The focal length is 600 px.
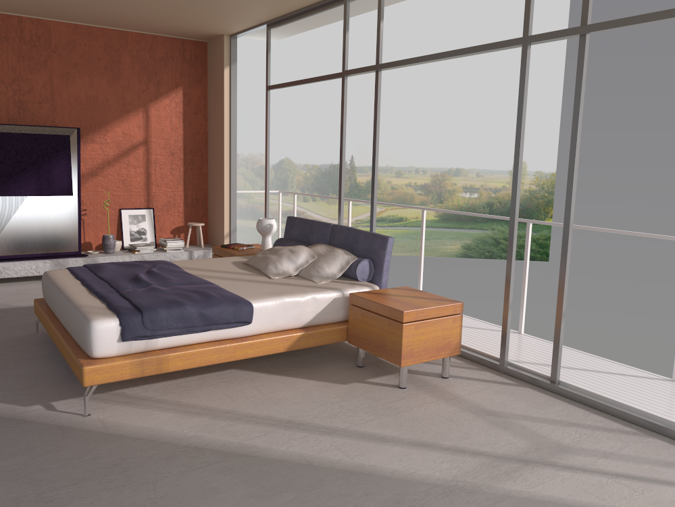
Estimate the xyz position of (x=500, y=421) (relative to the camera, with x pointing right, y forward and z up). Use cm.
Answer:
(99, 365, -102)

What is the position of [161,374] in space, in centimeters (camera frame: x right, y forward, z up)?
(-126, 427, -86)

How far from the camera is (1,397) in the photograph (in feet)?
12.4

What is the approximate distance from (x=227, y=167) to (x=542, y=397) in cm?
554

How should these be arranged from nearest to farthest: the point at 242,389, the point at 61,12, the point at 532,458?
the point at 532,458 → the point at 242,389 → the point at 61,12

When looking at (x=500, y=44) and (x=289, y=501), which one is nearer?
(x=289, y=501)

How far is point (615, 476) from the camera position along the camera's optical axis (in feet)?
9.96

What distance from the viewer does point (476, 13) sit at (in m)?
23.5

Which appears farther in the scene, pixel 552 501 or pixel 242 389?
pixel 242 389

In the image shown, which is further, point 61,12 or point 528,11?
point 61,12

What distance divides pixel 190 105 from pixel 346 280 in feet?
15.5

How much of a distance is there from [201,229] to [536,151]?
1864 centimetres

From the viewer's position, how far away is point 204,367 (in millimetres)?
4443

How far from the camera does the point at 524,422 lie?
365 cm

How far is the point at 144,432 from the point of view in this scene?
11.1ft

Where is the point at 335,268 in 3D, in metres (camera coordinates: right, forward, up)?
(-0.02, 4.93, -0.12)

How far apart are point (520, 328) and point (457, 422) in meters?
1.92

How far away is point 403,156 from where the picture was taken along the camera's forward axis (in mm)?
24594

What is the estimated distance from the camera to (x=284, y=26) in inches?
292

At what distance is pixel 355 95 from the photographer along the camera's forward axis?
24.4 metres

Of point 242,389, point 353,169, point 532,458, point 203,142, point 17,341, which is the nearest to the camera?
point 532,458

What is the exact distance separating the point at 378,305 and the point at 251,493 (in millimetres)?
1737

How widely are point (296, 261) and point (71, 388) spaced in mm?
1977
